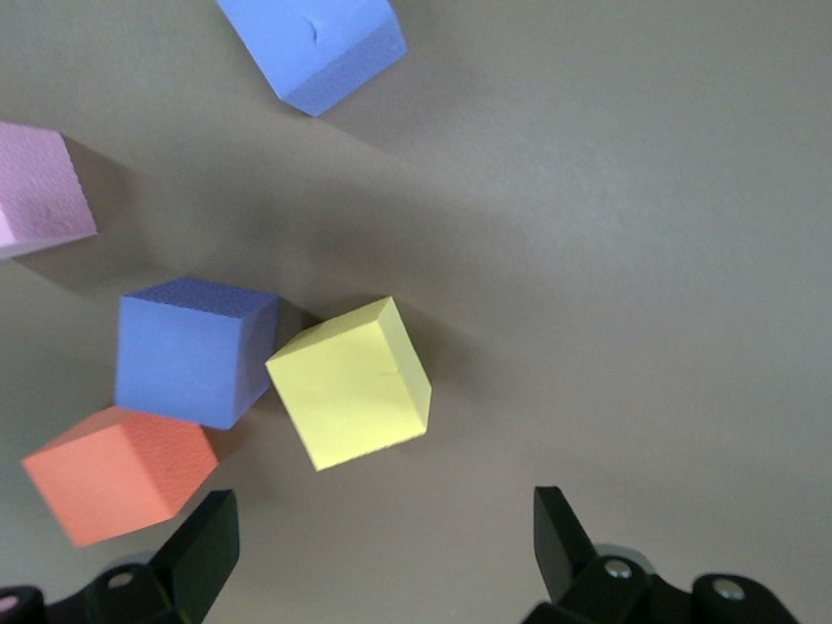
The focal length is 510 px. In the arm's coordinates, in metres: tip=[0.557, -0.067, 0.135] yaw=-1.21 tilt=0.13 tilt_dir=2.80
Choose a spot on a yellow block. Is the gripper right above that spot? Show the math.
Yellow block: at (351, 384)
Spot straight below the gripper: (408, 402)
Error right in the image ≈ -0.027 m
Error up in the image ≈ 0.009 m
Image right, in the arm's axes = (cos(yaw), sin(yaw)) = (cos(-1.21), sin(-1.21)) = (0.353, -0.936)
Image up, in the arm's axes = (-sin(yaw), cos(yaw)) = (0.936, 0.353)
Move = error right * image right + error up * image up = -0.027 * (0.353, -0.936) + 0.009 * (0.936, 0.353) = (-0.001, 0.028) m
Goal = tip + move = (0.557, -0.067) + (-0.001, 0.028) = (0.556, -0.039) m
Length of the move = sqrt((-0.001)^2 + 0.028^2) = 0.028 m
Lined up (within 0.02 m)? 0.028 >= 0.02, so no
